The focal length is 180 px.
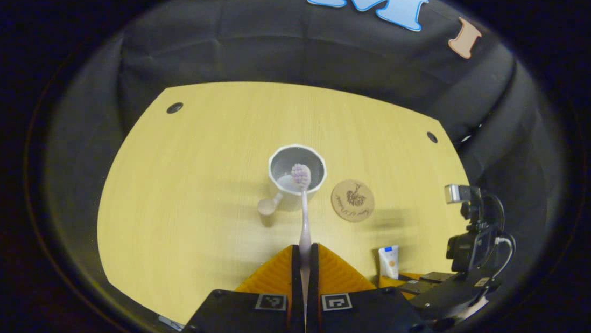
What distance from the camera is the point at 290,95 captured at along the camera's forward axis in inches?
20.80

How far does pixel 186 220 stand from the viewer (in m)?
0.278

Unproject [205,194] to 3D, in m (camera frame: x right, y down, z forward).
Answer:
(-0.188, 0.065, 0.315)

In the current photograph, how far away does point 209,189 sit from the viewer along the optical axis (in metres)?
0.323

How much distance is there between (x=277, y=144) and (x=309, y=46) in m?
0.437

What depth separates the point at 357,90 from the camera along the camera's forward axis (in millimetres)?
608

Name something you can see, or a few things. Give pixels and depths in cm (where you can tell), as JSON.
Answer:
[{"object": "cup", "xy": [282, 165], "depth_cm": 30.5}, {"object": "toothbrush", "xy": [304, 213]}]

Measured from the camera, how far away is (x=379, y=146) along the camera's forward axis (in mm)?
441

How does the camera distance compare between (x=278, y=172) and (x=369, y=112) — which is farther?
(x=369, y=112)

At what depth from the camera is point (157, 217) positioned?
26.7 centimetres

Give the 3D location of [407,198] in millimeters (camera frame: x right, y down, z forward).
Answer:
(282, 90, 358)

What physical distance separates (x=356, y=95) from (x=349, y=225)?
53.4cm

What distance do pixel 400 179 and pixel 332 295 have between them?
41.6 cm

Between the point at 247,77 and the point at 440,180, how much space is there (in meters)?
0.822

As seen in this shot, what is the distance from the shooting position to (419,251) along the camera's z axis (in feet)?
0.921

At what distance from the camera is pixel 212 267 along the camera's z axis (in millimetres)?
234

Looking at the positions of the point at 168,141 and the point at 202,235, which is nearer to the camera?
the point at 202,235

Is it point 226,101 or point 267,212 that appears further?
point 226,101
